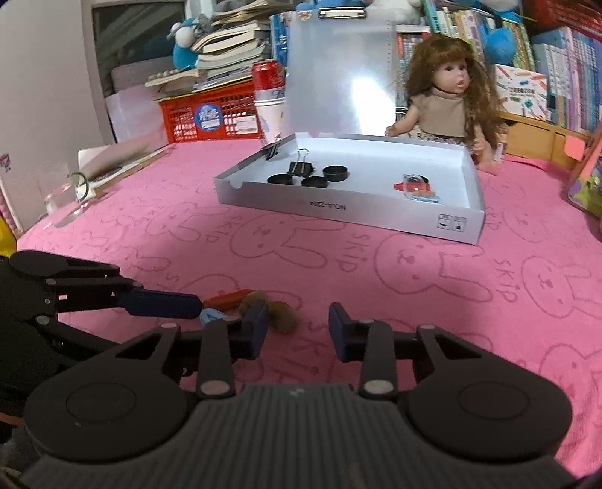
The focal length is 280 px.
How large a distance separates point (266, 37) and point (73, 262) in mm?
621

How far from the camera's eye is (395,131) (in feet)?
1.494

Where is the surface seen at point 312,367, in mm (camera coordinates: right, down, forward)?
(9, 76, 155)

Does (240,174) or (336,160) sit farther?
(336,160)

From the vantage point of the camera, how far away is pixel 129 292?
155mm

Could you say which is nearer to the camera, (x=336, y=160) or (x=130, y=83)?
(x=336, y=160)

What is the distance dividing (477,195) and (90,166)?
701mm

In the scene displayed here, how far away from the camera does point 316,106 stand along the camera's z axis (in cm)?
51.3

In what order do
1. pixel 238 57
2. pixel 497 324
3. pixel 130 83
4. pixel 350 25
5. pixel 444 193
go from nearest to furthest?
pixel 497 324 < pixel 444 193 < pixel 350 25 < pixel 238 57 < pixel 130 83

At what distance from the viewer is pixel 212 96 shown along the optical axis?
63.6cm

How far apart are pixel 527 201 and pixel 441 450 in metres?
0.396

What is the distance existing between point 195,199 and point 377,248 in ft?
0.849

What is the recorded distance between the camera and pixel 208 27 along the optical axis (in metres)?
0.594

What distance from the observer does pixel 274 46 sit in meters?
0.523

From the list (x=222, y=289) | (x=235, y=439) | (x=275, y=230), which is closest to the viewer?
(x=235, y=439)

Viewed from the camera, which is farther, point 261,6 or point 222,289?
point 261,6

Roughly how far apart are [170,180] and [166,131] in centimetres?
42.3

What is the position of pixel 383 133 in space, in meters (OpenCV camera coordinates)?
(0.159, -0.197, 0.477)

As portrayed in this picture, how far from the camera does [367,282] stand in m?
0.209

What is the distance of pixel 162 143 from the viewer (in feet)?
2.494

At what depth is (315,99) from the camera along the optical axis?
0.511m

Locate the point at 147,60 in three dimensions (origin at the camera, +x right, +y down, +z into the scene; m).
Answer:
(-0.467, -0.554, 0.643)

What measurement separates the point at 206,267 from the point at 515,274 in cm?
27.8
